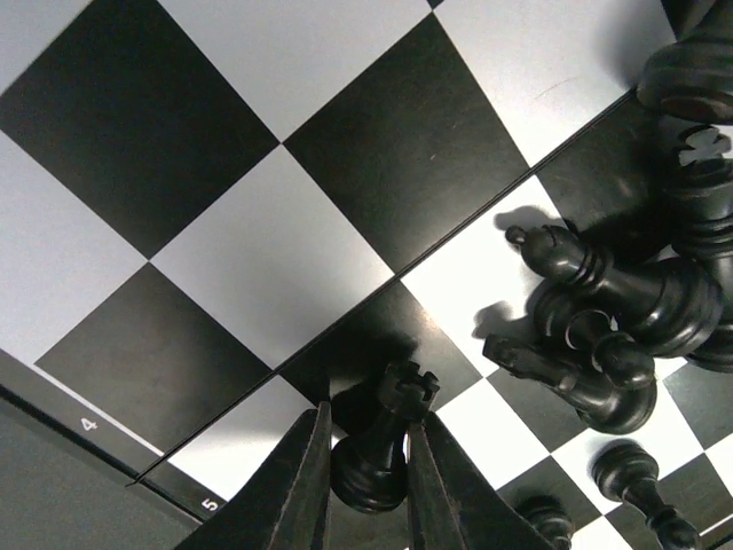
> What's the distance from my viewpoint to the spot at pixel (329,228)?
8 cm
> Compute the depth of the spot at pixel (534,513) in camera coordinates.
11 cm
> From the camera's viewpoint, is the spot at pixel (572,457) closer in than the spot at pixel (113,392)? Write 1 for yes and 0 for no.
0
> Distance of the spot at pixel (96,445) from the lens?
9 cm
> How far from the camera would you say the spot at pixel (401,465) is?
9 cm
